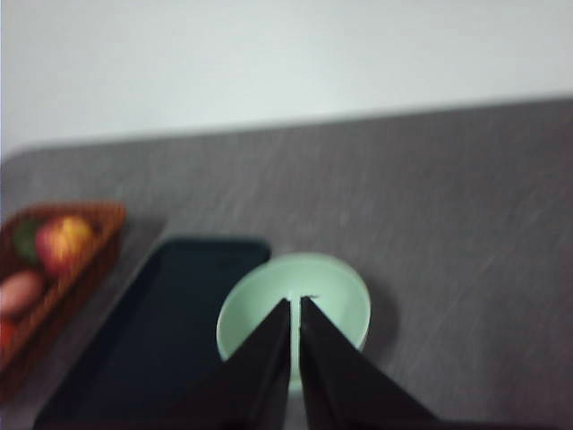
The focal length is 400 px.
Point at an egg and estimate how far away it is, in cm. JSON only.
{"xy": [22, 288], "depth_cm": 47.6}
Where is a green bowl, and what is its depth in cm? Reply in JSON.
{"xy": [291, 277], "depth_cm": 41.6}
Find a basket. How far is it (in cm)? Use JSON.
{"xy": [66, 293], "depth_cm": 46.0}
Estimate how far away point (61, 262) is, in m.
0.490
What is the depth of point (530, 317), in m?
0.362
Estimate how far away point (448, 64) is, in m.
0.627
